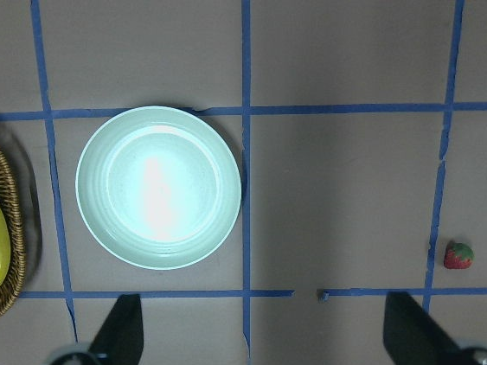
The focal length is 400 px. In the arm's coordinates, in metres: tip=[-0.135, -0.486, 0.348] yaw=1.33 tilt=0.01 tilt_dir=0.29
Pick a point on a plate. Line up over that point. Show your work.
Plate: pixel (158, 188)
Spot straight below the gripper: (248, 178)
Error right in the picture ≈ -0.110 m
Error up in the picture ≈ -0.010 m
Picture right, in the arm's axes = (cos(yaw), sin(yaw)) = (cos(1.33), sin(1.33)) = (0.238, 0.971)
Picture up, in the arm's axes = (-sin(yaw), cos(yaw)) = (-0.971, 0.238)
Move = error right · picture right + error up · picture up = -0.110 · (0.238, 0.971) + (-0.010) · (-0.971, 0.238) = (-0.016, -0.109) m
Goal = tip + move = (-0.135, -0.486) + (-0.016, -0.109) = (-0.151, -0.595) m
Length of the move = √((-0.016)² + (-0.109)²) = 0.110 m
Already lined up (within 0.02 m)? 0.110 ≥ 0.02, so no
